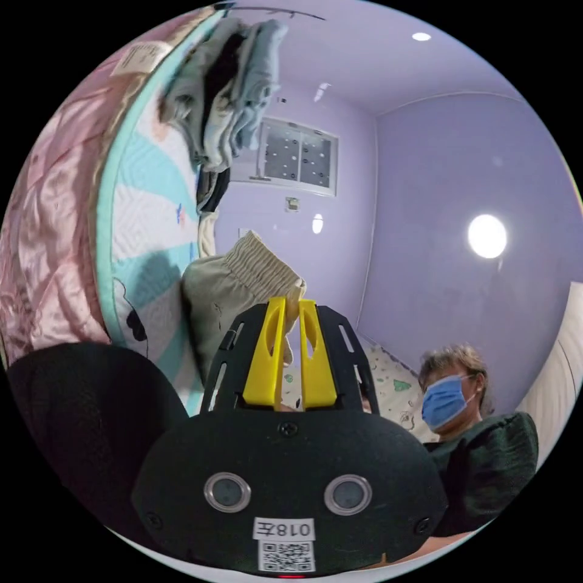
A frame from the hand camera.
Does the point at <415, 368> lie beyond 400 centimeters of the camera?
no
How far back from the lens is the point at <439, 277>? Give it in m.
Close to 1.844 meters.
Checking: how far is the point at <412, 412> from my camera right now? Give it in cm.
156.8 centimeters from the camera.
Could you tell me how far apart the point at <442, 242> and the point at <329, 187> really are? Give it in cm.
My estimate is 181.6 centimeters.
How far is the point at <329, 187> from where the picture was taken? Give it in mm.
Close to 2256 millimeters.
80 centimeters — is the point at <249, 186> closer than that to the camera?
no
